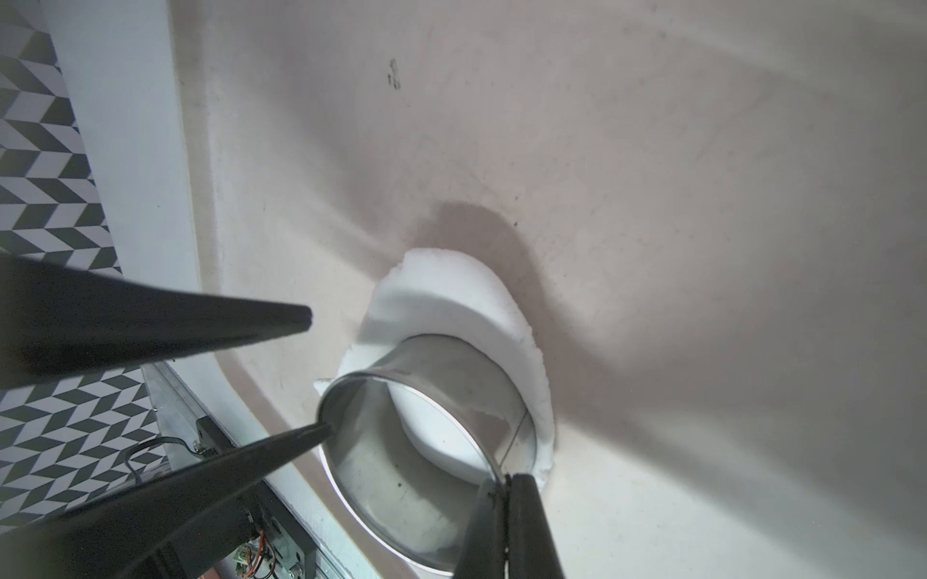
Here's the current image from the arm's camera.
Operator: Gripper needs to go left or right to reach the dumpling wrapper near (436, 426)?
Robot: Left, judging by the image.
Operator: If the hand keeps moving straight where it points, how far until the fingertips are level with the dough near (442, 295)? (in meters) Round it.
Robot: Approx. 0.04 meters.
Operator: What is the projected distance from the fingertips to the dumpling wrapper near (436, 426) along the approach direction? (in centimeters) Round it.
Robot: Something like 3 centimeters.
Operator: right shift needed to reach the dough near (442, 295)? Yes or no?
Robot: No
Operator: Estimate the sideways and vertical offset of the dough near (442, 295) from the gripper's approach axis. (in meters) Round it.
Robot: Move 0.02 meters to the left and 0.04 meters up.
